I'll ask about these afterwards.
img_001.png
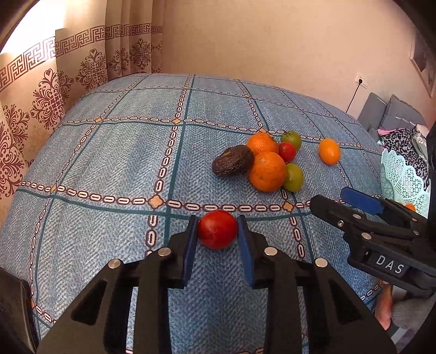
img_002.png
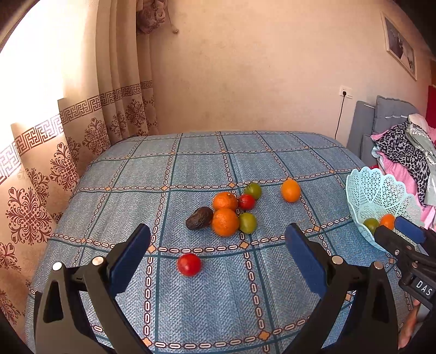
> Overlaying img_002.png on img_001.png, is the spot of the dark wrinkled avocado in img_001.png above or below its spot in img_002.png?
Above
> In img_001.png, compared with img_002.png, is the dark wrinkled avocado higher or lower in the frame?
Higher
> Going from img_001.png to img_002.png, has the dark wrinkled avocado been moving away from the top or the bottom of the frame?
The top
